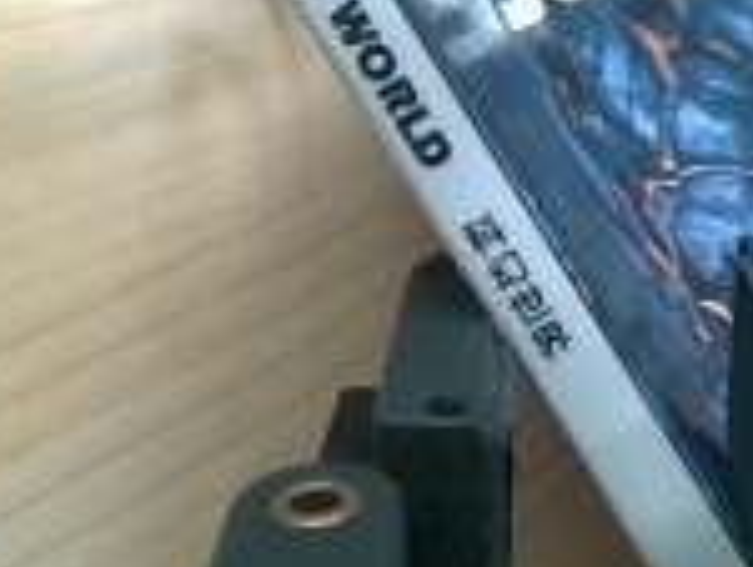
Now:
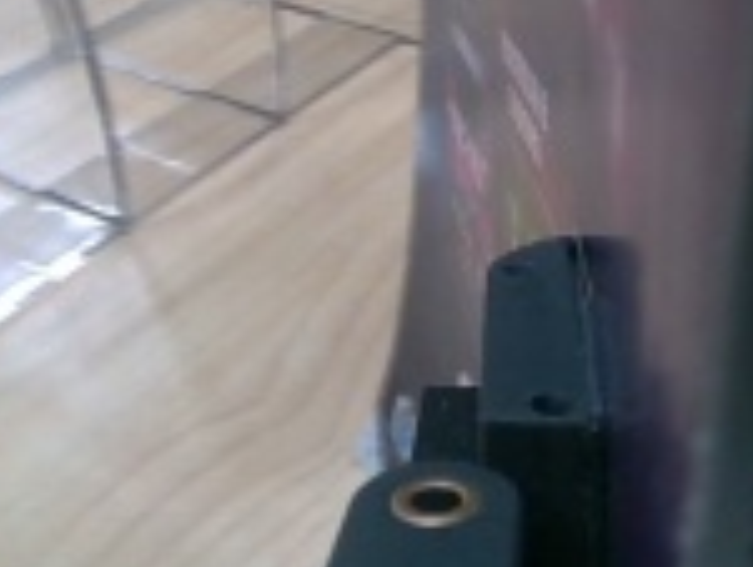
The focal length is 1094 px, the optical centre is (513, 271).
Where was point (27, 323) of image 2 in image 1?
out of view
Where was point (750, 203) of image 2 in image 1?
moved
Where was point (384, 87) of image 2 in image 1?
out of view
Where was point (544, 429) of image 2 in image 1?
on the gripper
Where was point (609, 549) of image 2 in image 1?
on the gripper
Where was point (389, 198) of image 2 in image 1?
out of view
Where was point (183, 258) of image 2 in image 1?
out of view
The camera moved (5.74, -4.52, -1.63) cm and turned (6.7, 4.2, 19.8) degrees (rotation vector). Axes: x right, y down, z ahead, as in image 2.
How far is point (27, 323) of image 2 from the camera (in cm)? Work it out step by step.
Match in image 1: out of view, so can't triangulate
Estimated depth ≈ 32.0 cm
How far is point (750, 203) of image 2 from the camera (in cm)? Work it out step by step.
Match in image 1: it moved, so can't triangulate
Estimated depth ≈ 4.6 cm
